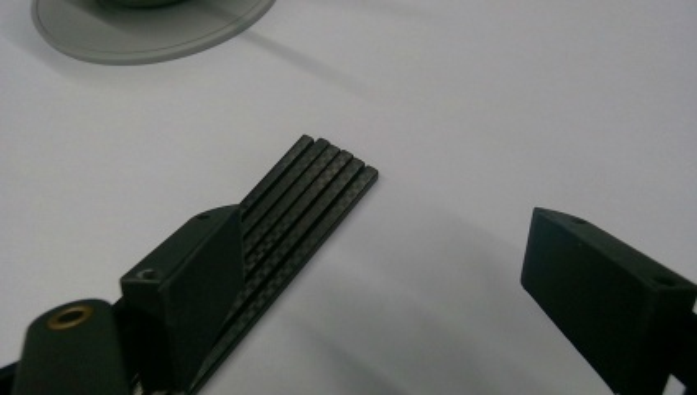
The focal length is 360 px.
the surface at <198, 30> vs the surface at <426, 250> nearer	surface at <426, 250>
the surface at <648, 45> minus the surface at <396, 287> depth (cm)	6.6
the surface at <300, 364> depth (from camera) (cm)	12.2
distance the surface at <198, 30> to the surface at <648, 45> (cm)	25.8
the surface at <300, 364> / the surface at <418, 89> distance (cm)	14.1
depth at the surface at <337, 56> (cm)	20.0
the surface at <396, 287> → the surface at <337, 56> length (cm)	13.3
